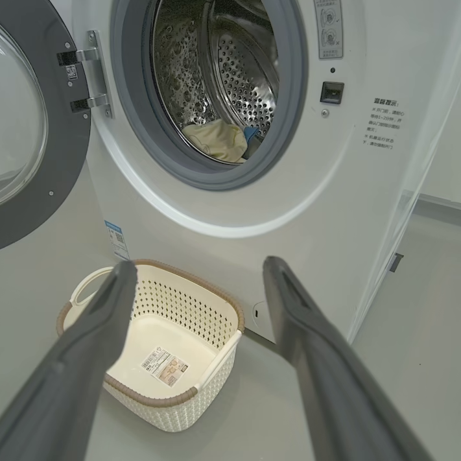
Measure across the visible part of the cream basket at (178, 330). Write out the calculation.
Physical size ≈ 25.0 cm
Endpoints: (151, 424), (195, 276)
Apparent size = √((195 − 151)² + (424 − 276)²) = 154 px
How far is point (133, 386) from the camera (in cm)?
57.1
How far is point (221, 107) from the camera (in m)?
0.701
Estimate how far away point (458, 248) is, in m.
0.840
